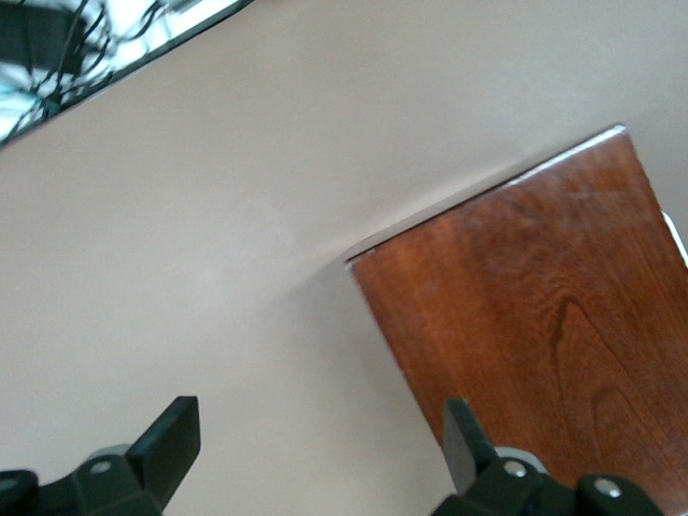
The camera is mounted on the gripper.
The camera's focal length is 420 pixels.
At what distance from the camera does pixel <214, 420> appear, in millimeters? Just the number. 625
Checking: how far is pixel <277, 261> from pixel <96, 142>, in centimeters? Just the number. 30.9
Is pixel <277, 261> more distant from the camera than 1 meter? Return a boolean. false
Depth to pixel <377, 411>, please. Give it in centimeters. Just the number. 60.6
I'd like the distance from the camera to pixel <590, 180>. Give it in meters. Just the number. 0.345
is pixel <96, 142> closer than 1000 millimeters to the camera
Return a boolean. true
